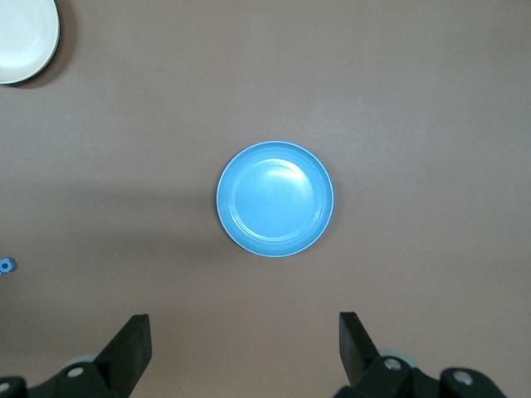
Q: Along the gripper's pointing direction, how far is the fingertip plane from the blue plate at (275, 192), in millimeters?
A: The approach-axis offset between the TCP and the blue plate at (275, 192) is 402 millimeters.
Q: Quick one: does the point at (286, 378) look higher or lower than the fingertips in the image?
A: In the image, the point at (286, 378) appears lower than the fingertips.
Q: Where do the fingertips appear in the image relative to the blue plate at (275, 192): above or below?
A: The fingertips appear below the blue plate at (275, 192) in the image.
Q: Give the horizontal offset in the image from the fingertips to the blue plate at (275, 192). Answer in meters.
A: In the left-right direction, the blue plate at (275, 192) is displaced from the claw by 0.030 meters right.
